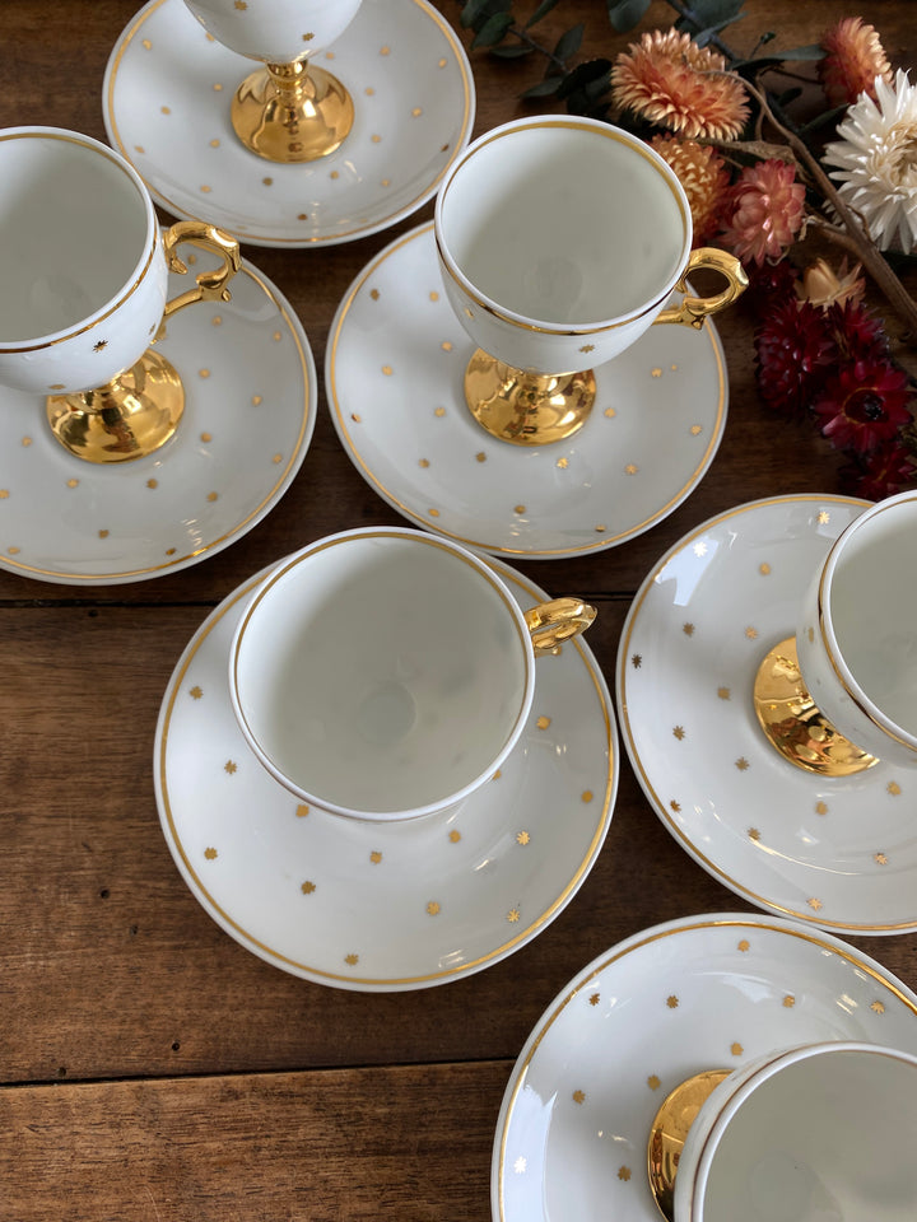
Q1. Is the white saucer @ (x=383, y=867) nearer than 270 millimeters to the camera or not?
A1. no

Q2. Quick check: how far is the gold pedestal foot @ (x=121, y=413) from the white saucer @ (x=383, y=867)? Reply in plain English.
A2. Roughly 139 millimeters.

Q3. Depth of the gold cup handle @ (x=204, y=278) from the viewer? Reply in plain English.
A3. I'd estimate 374 millimeters.

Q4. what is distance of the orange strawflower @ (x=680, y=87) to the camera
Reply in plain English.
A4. Roughly 399 millimeters.

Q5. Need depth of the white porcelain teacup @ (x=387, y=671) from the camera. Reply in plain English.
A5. Looks like 386 millimeters.

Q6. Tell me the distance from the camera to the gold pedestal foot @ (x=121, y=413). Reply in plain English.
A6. Depth: 389 millimeters.

